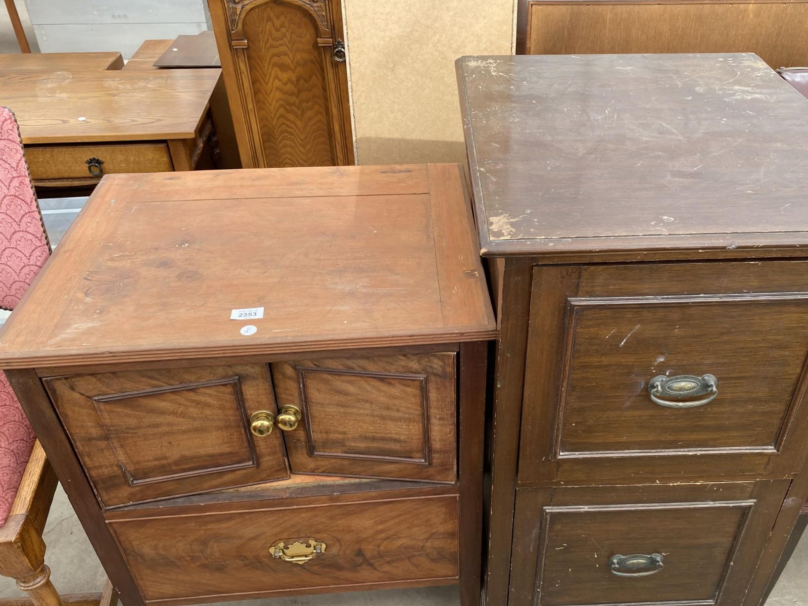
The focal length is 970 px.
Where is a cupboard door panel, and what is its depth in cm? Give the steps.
Pixel: (169, 429)
Edge pixels: (63, 424), (279, 435)
Apparent size = √((279 − 63)² + (435 − 424)²) = 216 px
Actual size ≈ 27.6 cm
Distance = focal length × actual size / apparent size = 970 × 27.6 / 216 = 123.9 cm
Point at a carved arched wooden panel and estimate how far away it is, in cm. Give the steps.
Pixel: (288, 85)
Edge pixels: (274, 0), (303, 165)
Apparent size = √((303 − 274)² + (165 − 0)²) = 168 px
Actual size ≈ 36.1 cm
Distance = focal length × actual size / apparent size = 970 × 36.1 / 168 = 208.4 cm
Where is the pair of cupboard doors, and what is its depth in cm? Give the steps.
Pixel: (261, 423)
Edge pixels: (67, 431), (454, 411)
Apparent size = √((454 − 67)² + (431 − 411)²) = 388 px
Actual size ≈ 49.7 cm
Distance = focal length × actual size / apparent size = 970 × 49.7 / 388 = 124.2 cm
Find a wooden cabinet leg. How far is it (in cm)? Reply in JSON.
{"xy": [472, 484], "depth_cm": 134.7}
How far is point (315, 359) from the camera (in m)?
1.201
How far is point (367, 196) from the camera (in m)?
1.418
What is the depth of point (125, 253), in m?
1.283
